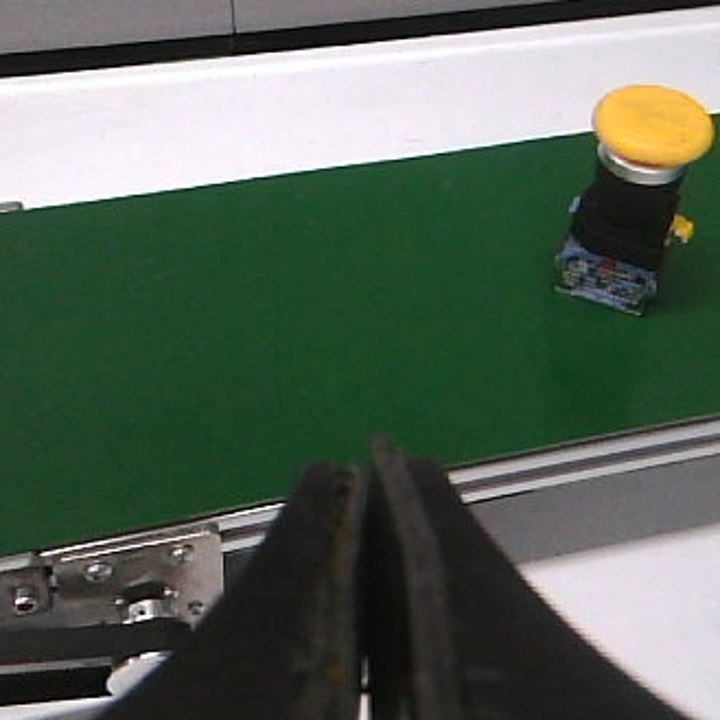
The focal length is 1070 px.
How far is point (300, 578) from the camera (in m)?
0.090
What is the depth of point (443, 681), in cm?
7.4
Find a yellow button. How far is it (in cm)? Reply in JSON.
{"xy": [646, 125], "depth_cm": 32.8}
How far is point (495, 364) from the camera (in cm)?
36.4
